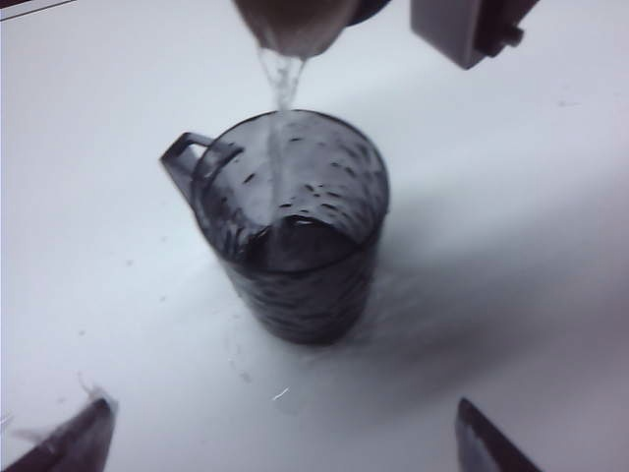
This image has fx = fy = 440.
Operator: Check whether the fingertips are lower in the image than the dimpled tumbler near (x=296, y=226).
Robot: Yes.
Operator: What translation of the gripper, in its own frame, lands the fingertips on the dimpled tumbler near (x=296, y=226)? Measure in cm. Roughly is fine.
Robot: Move 1 centimeter left, 4 centimeters down and 16 centimeters forward.
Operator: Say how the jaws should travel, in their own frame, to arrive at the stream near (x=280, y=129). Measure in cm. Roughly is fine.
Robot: In the end effector's frame, the offset from the fingertips to the stream near (x=280, y=129) is 1 centimeter left, 3 centimeters up and 13 centimeters forward.
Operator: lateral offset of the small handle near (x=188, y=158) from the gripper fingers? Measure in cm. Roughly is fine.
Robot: Probably 5 centimeters left.
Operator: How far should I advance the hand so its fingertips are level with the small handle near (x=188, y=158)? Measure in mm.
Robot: 123 millimeters in the pointing direction.
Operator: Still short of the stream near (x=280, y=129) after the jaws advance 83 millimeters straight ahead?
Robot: yes
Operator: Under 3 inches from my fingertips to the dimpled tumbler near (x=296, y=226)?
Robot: no
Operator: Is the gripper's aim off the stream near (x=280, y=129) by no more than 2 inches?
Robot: yes
